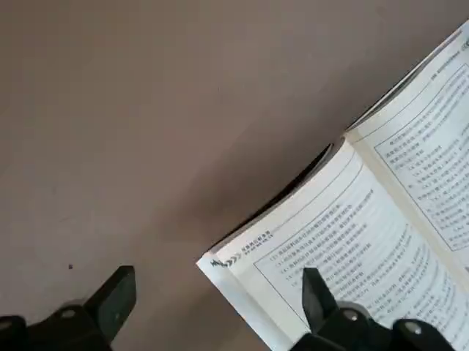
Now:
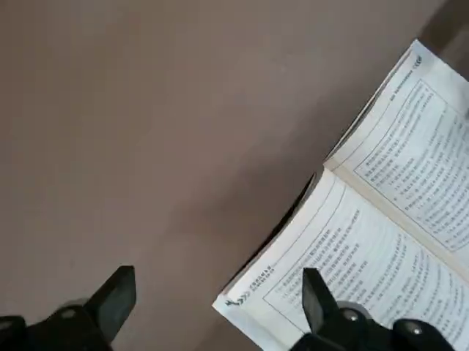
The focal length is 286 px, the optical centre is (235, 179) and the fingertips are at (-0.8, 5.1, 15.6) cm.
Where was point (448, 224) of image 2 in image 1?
[457, 221]
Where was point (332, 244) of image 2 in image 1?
[340, 220]
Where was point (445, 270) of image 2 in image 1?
[442, 268]
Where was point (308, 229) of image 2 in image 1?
[317, 200]
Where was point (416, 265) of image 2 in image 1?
[417, 257]
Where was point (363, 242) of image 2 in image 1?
[370, 223]
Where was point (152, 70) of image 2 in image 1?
out of view
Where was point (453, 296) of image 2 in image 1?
[445, 294]
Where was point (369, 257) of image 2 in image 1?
[374, 240]
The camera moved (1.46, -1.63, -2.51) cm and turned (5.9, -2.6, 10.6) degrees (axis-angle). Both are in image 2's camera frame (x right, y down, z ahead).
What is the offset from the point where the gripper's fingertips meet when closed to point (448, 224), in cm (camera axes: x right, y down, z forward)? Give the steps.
In image 1: (457, 221)
Lens distortion: small
Corrected for the turn = (457, 221) rotated by (-5.9, 2.6, -10.6) degrees = (489, 208)
Disparity in x = 489 - 448 = 41 px
Pixels from centre = 489 - 235 = 254 px
Depth = (focal length * move right - pixels from centre * move ahead) / disparity = (286 * 1.46 - 254 * (-2.51)) / 41 = (417.56 - (-637.54)) / 41 = 1055.1 / 41 = 25.7 cm
Right of the camera: about 19.3 cm
Down from the camera: about 4.1 cm
From the fingertips = (right, down, depth) - fingertips = (19.3, 4.1, 25.7) - (-0.8, 5.1, 15.6) = (20.1, -1.0, 10.1) cm
Would closing now pinch that exact spot? no
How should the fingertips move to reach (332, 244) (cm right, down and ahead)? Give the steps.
In image 1: (340, 220)
Lens distortion: small
Corrected for the turn = (340, 220) rotated by (-5.9, 2.6, -10.6) degrees = (366, 229)
Disparity in x = 366 - 332 = 34 px
Pixels from centre = 366 - 235 = 131 px
Depth = (focal length * move right - pixels from centre * move ahead) / disparity = (286 * 1.46 - 131 * (-2.51)) / 34 = (417.56 - (-328.81)) / 34 = 746.37 / 34 = 22.0 cm
Right of the camera = (x - centre x) * depth / focal length = (332 - 235) * 22.0 / 286 = 7.5 cm
Down from the camera = (y - centre y) * depth / focal length = (244 - 179) * 22.0 / 286 = 5.0 cm
From the fingertips = (right, down, depth) - fingertips = (7.5, 5.0, 22.0) - (-0.8, 5.1, 15.6) = (8.3, -0.1, 6.4) cm
Would closing now pinch that exact spot? no
